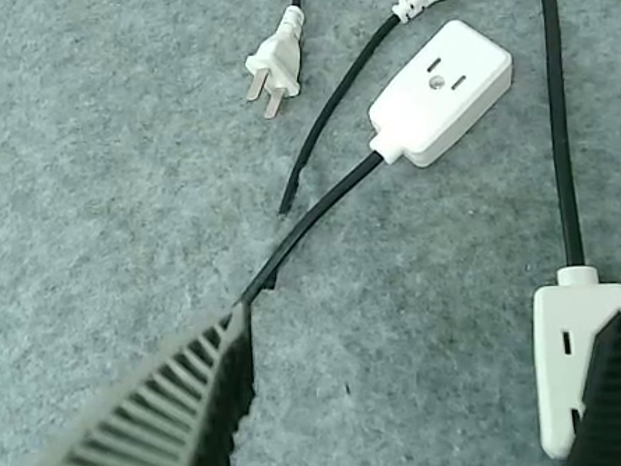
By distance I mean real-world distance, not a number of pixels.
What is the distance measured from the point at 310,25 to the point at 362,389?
16.2 cm

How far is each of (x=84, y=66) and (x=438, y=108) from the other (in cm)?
18.7

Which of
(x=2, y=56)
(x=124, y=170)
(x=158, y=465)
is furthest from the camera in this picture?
(x=2, y=56)

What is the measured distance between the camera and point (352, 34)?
0.899 feet

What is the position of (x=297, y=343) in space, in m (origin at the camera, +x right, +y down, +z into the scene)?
(-0.005, 0.041, 0.233)

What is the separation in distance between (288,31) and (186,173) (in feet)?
0.248

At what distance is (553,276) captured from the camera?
0.215 m

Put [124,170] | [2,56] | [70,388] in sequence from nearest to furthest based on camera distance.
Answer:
[70,388], [124,170], [2,56]

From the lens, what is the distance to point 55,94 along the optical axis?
12.38 inches

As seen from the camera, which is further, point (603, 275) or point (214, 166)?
point (214, 166)

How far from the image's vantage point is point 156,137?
286 millimetres

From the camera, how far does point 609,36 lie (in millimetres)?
238

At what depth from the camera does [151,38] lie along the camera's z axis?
309mm

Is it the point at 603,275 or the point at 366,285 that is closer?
the point at 603,275

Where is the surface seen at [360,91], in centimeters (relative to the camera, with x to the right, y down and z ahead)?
(2.1, -6.0, 26.2)

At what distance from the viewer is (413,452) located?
209 millimetres

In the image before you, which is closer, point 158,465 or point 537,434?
point 158,465

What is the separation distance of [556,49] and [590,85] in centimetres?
1.9

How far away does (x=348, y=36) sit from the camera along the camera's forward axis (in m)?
0.274

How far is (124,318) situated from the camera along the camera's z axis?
25.8 centimetres

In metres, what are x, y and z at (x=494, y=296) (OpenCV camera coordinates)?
(0.064, 0.022, 0.218)

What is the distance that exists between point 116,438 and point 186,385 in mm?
13

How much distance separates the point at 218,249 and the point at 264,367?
53 mm
